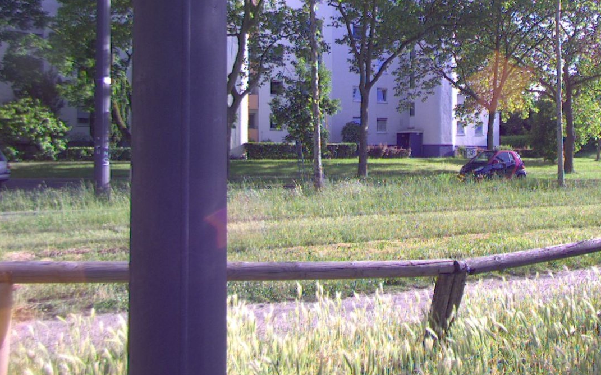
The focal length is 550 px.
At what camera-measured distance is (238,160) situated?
34082 millimetres

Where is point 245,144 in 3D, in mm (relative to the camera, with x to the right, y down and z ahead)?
(-3863, -3051, 41746)

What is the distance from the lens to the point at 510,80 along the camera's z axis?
40158 mm

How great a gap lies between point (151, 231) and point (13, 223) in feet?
10.4

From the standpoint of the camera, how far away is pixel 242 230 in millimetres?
8276

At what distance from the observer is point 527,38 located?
2927 cm

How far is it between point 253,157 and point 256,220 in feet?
88.9

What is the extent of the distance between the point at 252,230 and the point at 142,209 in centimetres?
343

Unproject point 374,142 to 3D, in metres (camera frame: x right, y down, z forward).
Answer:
(6.26, -3.64, 46.08)

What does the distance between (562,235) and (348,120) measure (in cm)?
4161

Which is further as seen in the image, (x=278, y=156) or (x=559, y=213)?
(x=278, y=156)

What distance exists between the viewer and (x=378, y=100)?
5201 cm

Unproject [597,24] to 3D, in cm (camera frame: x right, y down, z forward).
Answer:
(1438, -757, 2442)

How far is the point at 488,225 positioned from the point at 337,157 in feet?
94.8

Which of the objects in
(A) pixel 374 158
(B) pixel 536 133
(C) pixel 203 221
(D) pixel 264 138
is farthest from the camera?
(B) pixel 536 133

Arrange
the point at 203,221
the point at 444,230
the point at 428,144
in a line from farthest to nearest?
the point at 428,144 > the point at 203,221 > the point at 444,230

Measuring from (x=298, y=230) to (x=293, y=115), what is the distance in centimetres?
2856

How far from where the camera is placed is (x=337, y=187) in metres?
15.5

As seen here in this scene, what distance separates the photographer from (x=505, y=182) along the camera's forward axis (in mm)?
14250

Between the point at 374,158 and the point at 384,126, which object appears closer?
the point at 374,158

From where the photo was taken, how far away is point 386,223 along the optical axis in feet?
30.0

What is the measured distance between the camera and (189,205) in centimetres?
1167

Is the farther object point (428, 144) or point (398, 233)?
point (428, 144)
